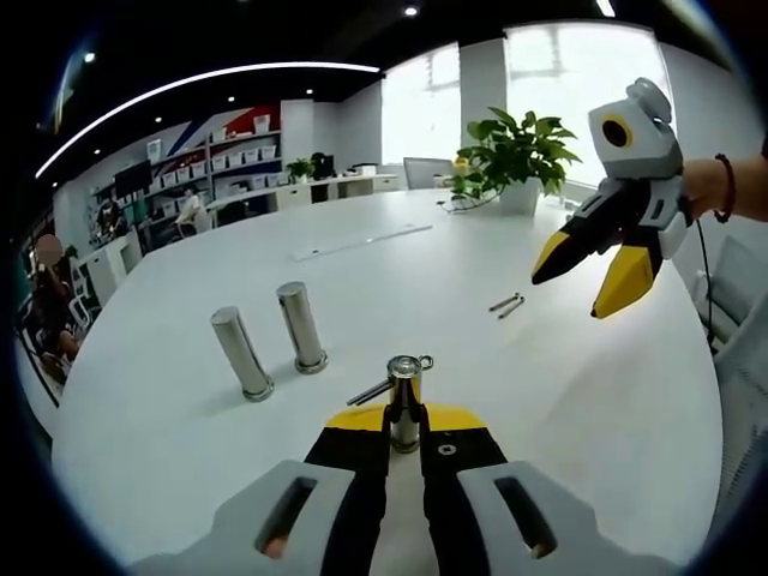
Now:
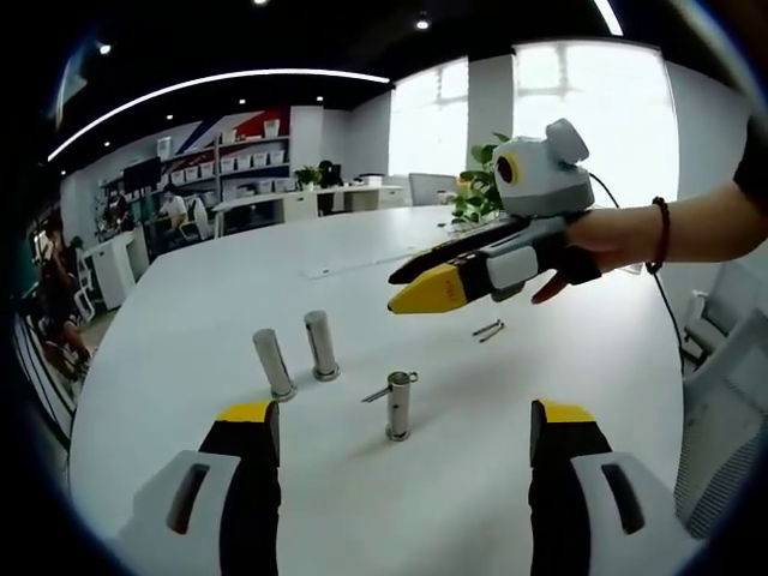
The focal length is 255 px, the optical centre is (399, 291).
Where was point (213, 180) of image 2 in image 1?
[205, 179]
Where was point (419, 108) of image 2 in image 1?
[411, 95]
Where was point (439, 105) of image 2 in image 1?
[431, 91]
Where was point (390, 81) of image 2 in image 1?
[380, 70]
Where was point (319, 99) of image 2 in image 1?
[309, 91]
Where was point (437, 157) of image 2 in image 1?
[431, 143]
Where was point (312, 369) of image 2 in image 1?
[294, 359]
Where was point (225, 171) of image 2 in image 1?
[216, 169]
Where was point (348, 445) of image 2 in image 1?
hidden
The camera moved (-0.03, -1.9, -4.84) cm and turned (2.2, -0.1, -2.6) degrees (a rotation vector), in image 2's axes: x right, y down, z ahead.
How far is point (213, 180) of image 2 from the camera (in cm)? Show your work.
Same point in image 1: (205, 179)
Lens distortion: too large to triangulate
Depth by eye ≈ 356.9 cm
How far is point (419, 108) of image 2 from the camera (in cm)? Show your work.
Same point in image 1: (411, 95)
Lens distortion: too large to triangulate
Depth by eye ≈ 330.0 cm
